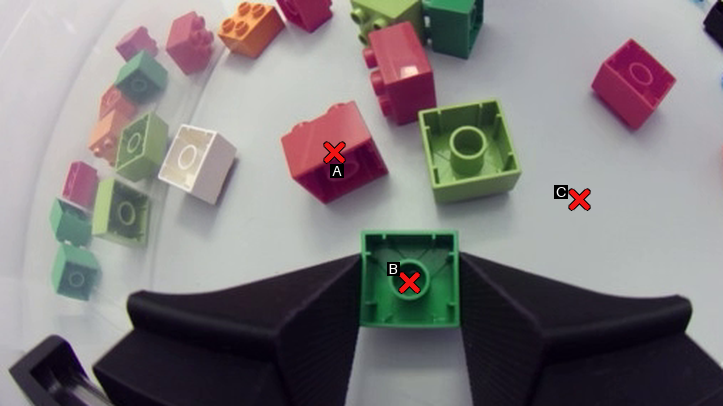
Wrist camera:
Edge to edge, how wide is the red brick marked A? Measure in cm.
3.1 cm.
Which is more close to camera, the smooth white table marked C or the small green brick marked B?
The small green brick.
